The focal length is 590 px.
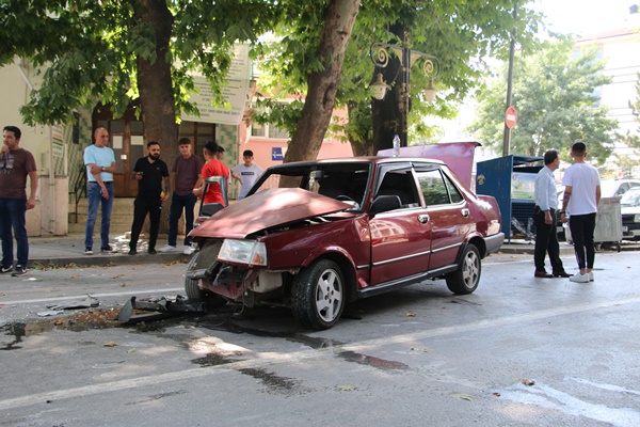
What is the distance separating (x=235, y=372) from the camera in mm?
4105

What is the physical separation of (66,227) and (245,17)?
641cm

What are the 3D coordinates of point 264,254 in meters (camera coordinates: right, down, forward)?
(-0.46, 0.34, 4.92)

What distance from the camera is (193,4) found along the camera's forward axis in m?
11.1

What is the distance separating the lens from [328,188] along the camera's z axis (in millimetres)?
6469

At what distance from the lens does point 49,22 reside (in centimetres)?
1153

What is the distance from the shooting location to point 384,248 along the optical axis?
583 cm

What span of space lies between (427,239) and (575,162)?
361 cm

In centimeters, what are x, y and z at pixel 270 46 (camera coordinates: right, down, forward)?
(-165, -556, 1973)

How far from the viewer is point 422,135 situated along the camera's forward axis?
23.4 meters

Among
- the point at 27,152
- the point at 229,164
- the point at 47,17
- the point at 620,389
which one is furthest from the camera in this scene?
the point at 229,164

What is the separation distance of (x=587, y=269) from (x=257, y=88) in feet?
60.4

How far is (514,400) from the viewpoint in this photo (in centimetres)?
364

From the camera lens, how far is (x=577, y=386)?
12.9ft

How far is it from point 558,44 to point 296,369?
54.6 ft

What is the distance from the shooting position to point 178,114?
48.8 feet

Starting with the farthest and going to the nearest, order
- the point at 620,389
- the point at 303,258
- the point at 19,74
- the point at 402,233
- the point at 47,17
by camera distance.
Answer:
the point at 19,74 → the point at 47,17 → the point at 402,233 → the point at 303,258 → the point at 620,389

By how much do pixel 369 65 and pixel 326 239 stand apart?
42.2 ft

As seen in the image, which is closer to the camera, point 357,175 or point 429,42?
point 357,175

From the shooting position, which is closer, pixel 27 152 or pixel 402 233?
pixel 402 233

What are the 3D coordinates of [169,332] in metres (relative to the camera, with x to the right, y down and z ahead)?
(-1.32, 1.04, 5.18)

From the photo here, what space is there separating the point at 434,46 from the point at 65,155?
418 inches

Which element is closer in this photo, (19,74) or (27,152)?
(27,152)
